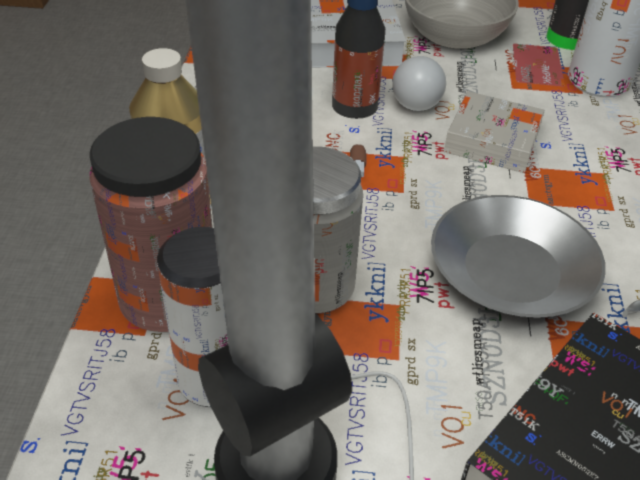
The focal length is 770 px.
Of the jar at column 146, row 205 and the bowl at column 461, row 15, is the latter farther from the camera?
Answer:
Yes
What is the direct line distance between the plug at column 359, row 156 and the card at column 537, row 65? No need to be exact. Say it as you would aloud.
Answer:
Twenty-nine centimetres
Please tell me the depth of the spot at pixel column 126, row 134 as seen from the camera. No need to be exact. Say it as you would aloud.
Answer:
Fifty-two centimetres
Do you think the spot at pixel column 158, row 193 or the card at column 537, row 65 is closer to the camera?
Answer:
The spot at pixel column 158, row 193
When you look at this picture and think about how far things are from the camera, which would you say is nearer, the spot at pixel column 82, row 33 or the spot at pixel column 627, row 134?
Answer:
The spot at pixel column 627, row 134
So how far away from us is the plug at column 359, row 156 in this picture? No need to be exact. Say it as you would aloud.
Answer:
Seventy-four centimetres
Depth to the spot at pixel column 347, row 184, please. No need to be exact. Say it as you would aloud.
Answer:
Fifty-four centimetres
